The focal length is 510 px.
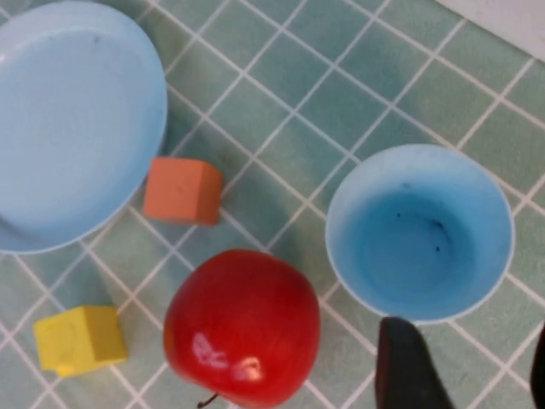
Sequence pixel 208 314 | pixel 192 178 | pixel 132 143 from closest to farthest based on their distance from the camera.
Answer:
pixel 208 314 < pixel 192 178 < pixel 132 143

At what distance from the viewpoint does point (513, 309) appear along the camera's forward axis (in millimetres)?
305

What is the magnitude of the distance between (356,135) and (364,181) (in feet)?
0.27

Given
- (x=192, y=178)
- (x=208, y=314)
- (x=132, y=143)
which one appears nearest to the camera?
(x=208, y=314)

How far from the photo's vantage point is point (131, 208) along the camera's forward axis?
0.37 metres

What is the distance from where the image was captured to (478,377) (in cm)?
30.0

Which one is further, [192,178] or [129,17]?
[129,17]

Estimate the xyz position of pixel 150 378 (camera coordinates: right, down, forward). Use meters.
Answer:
(-0.076, 0.111, 0.341)

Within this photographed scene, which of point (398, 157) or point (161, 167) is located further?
point (161, 167)

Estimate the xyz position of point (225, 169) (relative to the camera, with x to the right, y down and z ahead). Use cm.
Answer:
(-2.9, -2.9, 36.5)

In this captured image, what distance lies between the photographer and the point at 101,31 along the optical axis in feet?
1.30

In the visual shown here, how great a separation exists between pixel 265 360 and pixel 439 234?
5.19 inches

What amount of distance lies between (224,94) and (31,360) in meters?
0.23

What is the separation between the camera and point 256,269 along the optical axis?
272 millimetres

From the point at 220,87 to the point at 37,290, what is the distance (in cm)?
19.8

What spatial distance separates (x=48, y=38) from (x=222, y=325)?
0.29 m

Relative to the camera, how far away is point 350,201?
28.0 cm

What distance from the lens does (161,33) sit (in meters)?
0.40

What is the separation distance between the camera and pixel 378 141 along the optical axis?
347 millimetres

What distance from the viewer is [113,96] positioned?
1.269 ft

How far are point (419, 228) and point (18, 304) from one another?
284 millimetres

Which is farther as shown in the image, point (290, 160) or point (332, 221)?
point (290, 160)

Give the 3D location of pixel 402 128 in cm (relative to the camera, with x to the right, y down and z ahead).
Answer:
(9.1, -5.5, 34.6)
